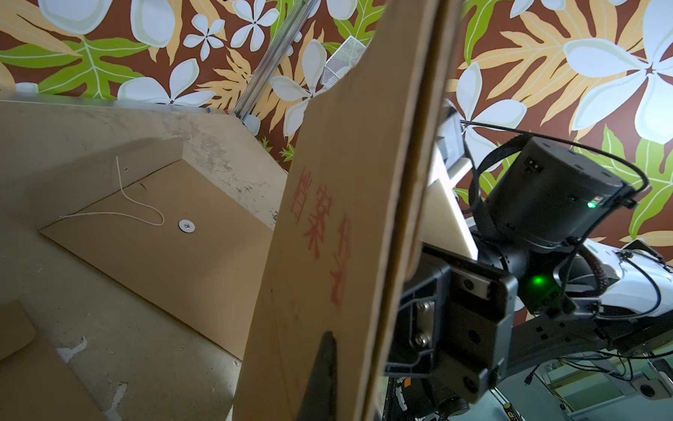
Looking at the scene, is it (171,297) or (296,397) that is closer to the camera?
(296,397)

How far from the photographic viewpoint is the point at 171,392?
0.277 metres

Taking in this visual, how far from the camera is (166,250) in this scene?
363 mm

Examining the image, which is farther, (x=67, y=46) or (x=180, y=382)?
(x=67, y=46)

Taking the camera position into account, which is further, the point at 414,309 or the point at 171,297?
the point at 171,297

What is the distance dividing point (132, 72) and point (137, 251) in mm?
356

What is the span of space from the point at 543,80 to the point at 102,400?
0.835m

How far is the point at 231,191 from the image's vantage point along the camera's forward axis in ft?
1.743

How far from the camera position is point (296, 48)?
0.708 m

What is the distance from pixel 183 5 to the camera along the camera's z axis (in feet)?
1.503

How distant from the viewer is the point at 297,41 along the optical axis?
702 mm

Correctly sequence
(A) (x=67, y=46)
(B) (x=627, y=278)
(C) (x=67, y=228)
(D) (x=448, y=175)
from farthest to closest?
1. (A) (x=67, y=46)
2. (C) (x=67, y=228)
3. (B) (x=627, y=278)
4. (D) (x=448, y=175)

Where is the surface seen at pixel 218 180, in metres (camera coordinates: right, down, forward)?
(-0.243, -0.058, 0.524)

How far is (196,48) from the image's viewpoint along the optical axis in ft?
1.775

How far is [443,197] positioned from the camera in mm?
139

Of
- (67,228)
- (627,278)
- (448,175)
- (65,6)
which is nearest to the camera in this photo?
(448,175)

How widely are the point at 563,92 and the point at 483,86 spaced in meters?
0.154

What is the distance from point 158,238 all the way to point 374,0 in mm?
672

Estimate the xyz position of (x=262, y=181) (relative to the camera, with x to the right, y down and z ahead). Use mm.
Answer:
(-183, -68, 628)

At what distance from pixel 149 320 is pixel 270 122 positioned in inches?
24.66

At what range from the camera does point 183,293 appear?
34.5cm

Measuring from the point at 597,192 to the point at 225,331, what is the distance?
0.405 m

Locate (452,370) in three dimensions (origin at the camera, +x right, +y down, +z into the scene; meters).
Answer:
(0.067, 0.086, 0.147)
